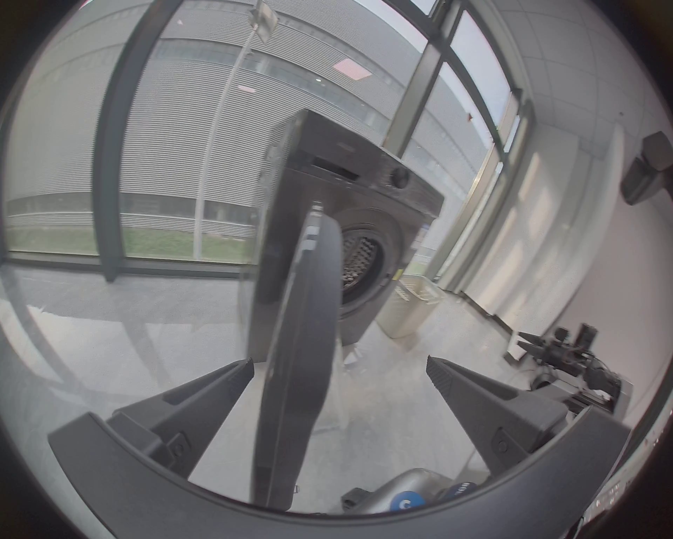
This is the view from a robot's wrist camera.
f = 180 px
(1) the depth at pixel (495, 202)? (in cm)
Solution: The camera is 171.0 centimetres from pixel (495, 202).
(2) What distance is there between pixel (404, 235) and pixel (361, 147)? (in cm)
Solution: About 34.4 centimetres.
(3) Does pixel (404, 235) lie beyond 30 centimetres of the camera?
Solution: yep
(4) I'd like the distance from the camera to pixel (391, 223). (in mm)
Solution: About 543 millimetres from the camera.
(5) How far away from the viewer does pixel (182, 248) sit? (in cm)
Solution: Somewhere near 85.4 centimetres.
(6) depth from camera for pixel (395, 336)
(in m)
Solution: Roughly 1.092 metres.
